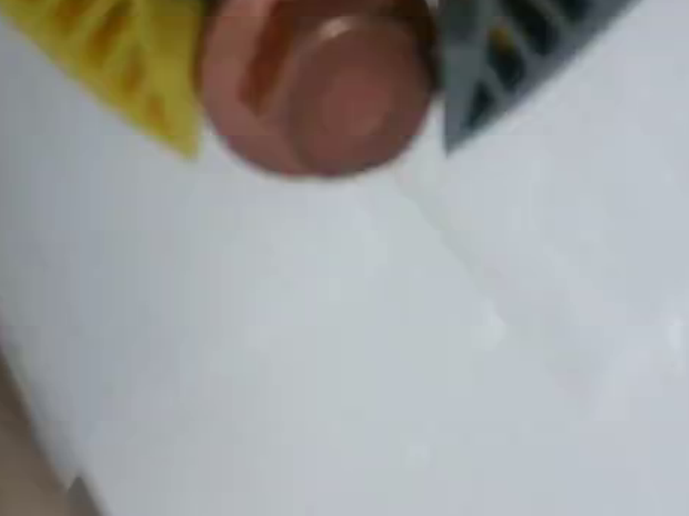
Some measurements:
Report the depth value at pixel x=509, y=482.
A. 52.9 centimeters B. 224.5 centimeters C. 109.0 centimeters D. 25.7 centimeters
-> D.
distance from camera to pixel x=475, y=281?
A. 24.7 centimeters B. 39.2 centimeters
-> A.
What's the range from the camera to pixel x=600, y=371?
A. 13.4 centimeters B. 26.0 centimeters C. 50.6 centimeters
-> B.
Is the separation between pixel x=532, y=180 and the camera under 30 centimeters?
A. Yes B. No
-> A.
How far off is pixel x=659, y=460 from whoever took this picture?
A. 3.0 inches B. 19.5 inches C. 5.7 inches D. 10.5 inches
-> D.
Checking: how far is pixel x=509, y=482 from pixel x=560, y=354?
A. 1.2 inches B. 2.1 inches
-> B.
